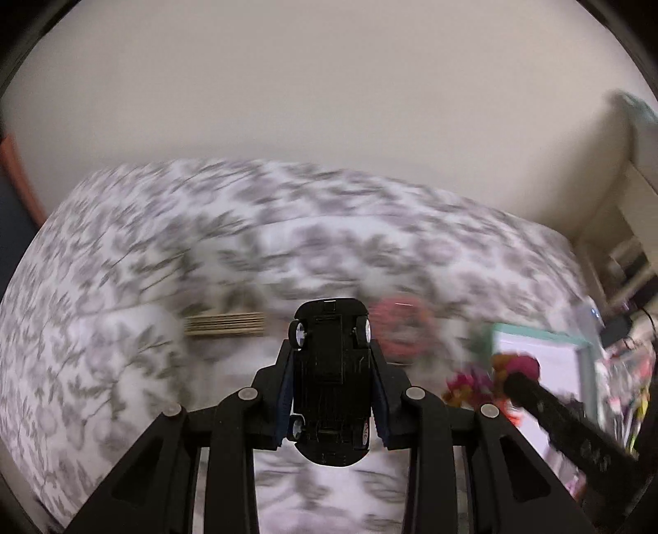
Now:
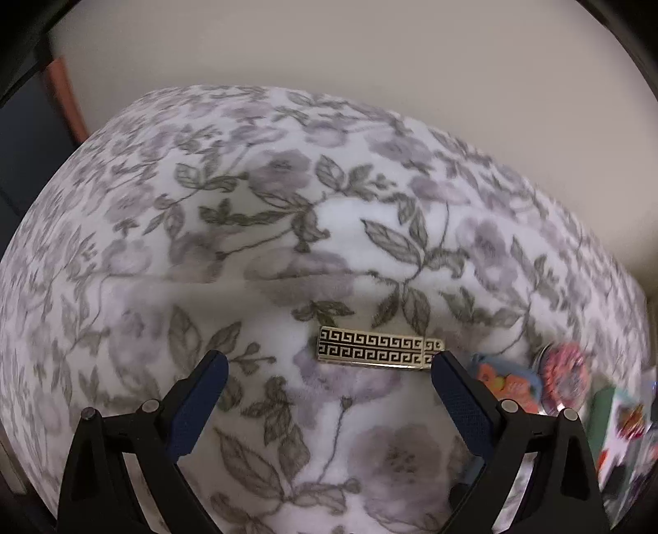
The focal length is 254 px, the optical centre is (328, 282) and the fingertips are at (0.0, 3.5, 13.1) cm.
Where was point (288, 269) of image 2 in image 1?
[177, 290]
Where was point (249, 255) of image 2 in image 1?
[156, 287]
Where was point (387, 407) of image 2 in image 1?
[236, 360]
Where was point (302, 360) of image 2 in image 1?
[186, 339]
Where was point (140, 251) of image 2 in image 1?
[98, 298]
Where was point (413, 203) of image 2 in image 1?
[254, 230]
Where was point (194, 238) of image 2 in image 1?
[127, 284]
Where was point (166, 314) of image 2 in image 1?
[115, 329]
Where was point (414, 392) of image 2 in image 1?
[252, 349]
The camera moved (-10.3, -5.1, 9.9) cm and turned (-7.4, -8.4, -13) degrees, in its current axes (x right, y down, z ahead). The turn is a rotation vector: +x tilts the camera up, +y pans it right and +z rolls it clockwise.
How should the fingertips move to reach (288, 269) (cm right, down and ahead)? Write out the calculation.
Match in image 1: (177, 290)
Lens distortion: too large to triangulate
Estimated depth ≈ 17.7 cm
Right of the camera = (x - centre x) · depth / focal length = (288 - 328) · 17.7 / 254 = -2.8 cm
Down from the camera = (y - centre y) · depth / focal length = (269 - 282) · 17.7 / 254 = -0.9 cm
From the fingertips = (right, down, depth) - fingertips = (-2.8, -0.9, 17.7) - (0.0, 3.5, 13.1) = (-2.8, -4.4, 4.6) cm
Would closing now pinch that exact spot? no
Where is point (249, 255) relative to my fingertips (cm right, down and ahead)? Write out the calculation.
Match in image 1: (156, 287)
Lens distortion: too large to triangulate
Estimated depth ≈ 18.1 cm
Right of the camera ≈ -5.8 cm
Down from the camera ≈ -2.0 cm
From the fingertips = (right, down, depth) - fingertips = (-5.8, -2.0, 18.1) - (0.0, 3.5, 13.1) = (-5.8, -5.5, 5.0) cm
Would closing now pinch that exact spot? no
